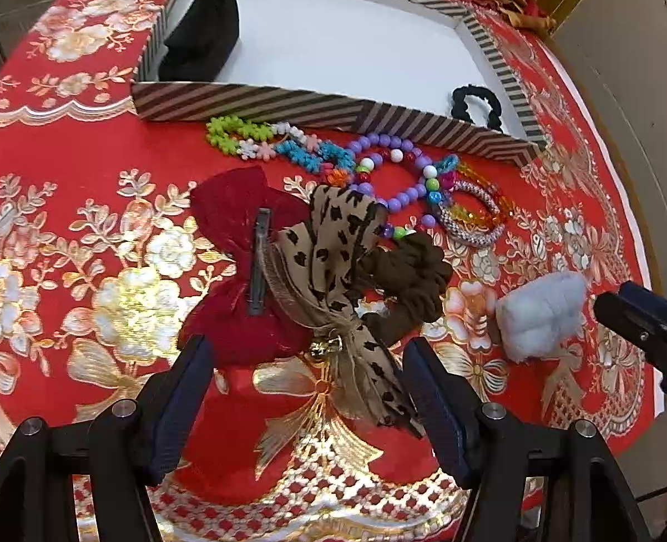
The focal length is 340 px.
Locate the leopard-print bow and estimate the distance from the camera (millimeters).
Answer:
[339,253], 148 millimeters

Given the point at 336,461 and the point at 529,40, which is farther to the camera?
the point at 529,40

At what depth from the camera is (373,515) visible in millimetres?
158

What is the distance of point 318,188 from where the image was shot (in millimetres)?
153

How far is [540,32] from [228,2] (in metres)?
0.608

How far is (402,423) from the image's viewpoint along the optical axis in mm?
162

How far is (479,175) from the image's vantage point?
250mm

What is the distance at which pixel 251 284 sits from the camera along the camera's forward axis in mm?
160

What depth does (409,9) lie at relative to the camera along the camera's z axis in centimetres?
31.6

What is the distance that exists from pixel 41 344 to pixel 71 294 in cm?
3.5

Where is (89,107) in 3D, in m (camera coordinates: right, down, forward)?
(-0.175, -0.118, 0.181)

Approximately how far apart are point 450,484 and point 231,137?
0.261m

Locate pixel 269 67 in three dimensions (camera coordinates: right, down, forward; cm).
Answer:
(-4.7, -15.8, 22.9)

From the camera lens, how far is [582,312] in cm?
25.5

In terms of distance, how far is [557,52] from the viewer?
0.447 metres

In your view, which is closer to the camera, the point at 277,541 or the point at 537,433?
the point at 537,433

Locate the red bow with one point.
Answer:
(231,212)

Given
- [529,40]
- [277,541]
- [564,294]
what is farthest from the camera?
[529,40]

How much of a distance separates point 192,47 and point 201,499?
0.849 feet
